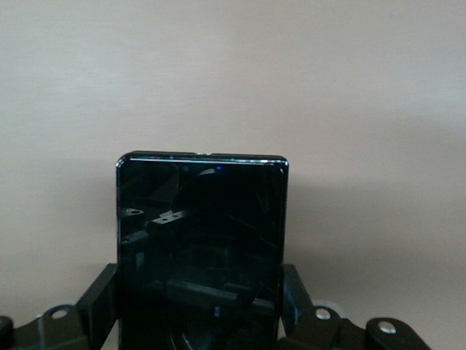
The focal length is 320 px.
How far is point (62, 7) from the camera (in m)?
0.189
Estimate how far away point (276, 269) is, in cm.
13.4
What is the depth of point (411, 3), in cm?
21.7
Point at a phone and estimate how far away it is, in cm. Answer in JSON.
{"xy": [200, 215], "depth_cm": 13.2}
